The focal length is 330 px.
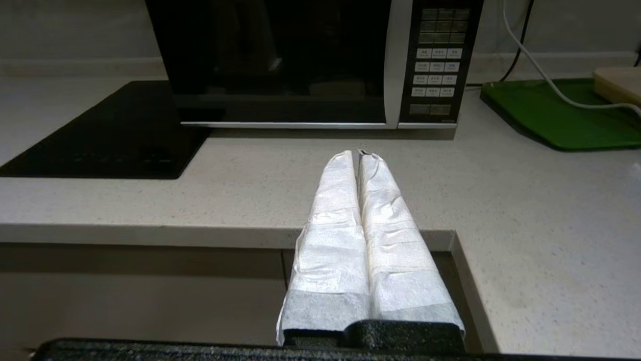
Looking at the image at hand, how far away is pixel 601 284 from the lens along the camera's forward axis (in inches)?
13.40

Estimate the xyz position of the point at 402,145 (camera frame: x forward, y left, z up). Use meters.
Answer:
(0.575, -0.144, 0.060)

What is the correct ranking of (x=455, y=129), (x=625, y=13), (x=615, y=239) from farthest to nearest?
(x=625, y=13) > (x=455, y=129) > (x=615, y=239)

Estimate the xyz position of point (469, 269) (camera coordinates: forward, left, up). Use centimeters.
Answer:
(36.6, -16.7, -9.9)

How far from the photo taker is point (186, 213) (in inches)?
17.57

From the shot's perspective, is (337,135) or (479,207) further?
(337,135)

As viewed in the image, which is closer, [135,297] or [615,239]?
[615,239]

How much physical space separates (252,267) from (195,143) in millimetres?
245

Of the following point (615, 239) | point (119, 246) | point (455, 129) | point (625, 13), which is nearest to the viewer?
point (615, 239)

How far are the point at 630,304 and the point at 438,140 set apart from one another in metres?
0.34

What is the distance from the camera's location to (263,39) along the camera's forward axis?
500mm

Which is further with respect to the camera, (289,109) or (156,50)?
(156,50)

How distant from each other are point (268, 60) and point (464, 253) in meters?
0.40

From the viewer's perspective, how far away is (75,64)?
94.6 centimetres

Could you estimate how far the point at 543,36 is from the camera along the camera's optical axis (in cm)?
81.8

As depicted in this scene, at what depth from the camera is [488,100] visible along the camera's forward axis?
70.7 cm

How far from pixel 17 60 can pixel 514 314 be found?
51.99 inches

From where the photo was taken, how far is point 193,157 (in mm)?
560

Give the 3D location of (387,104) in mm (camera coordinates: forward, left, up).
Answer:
(528, -107, 122)

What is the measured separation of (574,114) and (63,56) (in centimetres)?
127.8

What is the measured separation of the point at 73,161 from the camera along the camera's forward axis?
1.823ft

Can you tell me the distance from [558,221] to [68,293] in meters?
0.77

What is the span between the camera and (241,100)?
561mm
